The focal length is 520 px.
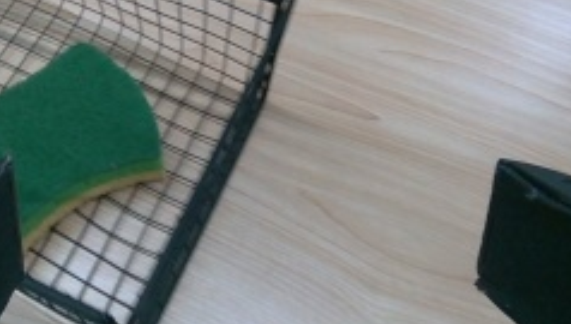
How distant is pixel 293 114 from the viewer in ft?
0.910

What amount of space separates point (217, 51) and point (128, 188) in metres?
0.081

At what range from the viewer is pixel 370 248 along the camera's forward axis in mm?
250

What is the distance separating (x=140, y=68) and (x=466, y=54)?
187mm

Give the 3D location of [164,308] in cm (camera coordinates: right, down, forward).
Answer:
(-5.2, 6.2, 21.9)

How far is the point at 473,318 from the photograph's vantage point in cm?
24.5

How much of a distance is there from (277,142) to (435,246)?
89 mm

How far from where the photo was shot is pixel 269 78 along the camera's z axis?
27.1cm

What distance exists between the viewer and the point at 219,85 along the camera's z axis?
0.274 meters

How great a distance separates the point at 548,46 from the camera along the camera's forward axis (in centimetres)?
33.1

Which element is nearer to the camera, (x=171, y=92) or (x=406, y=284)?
(x=406, y=284)

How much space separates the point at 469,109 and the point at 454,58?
0.034 m

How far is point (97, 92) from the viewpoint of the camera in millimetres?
228

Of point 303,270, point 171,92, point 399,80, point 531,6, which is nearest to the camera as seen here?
point 303,270

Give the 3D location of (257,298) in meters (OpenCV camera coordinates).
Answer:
(-0.013, 0.059, 0.229)

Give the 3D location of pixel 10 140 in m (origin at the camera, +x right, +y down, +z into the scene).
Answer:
(-0.118, -0.009, 0.209)

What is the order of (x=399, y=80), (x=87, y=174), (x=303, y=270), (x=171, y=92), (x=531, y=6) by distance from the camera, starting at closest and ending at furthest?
(x=87, y=174) < (x=303, y=270) < (x=171, y=92) < (x=399, y=80) < (x=531, y=6)

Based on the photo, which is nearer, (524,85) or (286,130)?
(286,130)

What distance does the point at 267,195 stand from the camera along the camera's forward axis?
0.253 meters

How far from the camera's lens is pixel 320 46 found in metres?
0.302

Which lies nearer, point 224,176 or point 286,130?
point 224,176

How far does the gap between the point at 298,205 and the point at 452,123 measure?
100 mm

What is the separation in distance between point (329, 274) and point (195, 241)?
0.062 meters
